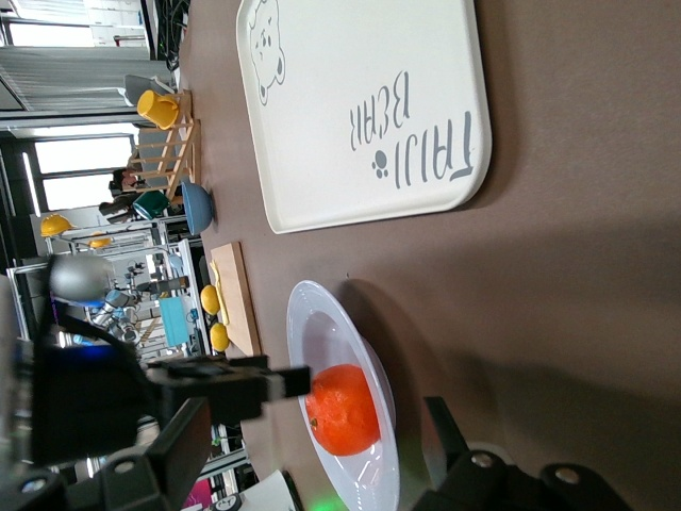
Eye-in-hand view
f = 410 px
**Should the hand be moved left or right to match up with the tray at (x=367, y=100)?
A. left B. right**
B. right

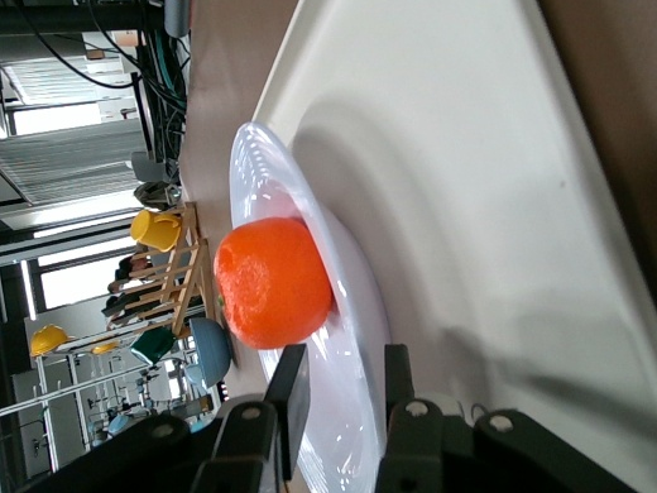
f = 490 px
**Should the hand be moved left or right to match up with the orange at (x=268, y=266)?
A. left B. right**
A. left

